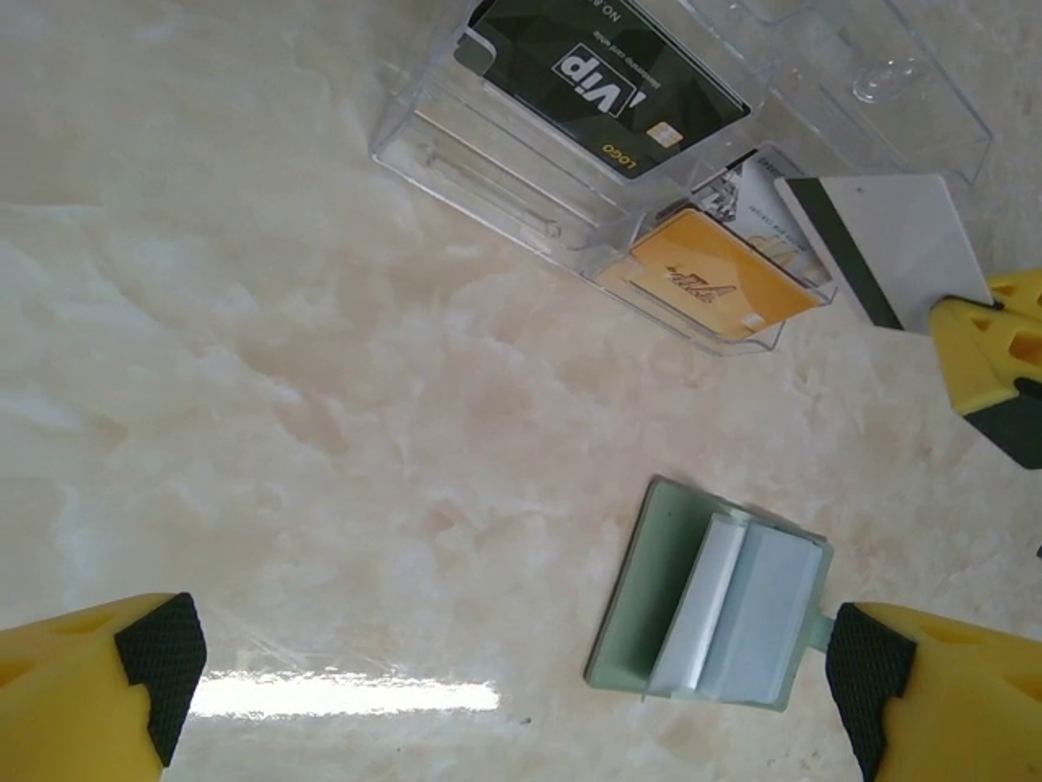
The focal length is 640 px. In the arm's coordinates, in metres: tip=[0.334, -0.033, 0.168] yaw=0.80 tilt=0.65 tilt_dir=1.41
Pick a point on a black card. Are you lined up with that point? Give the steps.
Black card: pixel (588, 64)
Going straight down, the gripper lands at: (283, 456)
Offset right in the picture ≈ 0.085 m
Offset up in the picture ≈ 0.130 m
Picture right, in the arm's axes = (cos(yaw), sin(yaw)) = (cos(0.80), sin(0.80)) = (0.697, 0.717)
Picture up, in the arm's axes = (-sin(yaw), cos(yaw)) = (-0.717, 0.697)
Move = offset right · picture right + offset up · picture up = 0.085 · (0.697, 0.717) + 0.130 · (-0.717, 0.697) = (-0.034, 0.152) m
Target = tip + move = (0.334, -0.033) + (-0.034, 0.152) = (0.300, 0.119) m
Distance to move = √((-0.034)² + 0.152²) = 0.156 m
Lined up (within 0.02 m)? 0.156 ≥ 0.02, so no
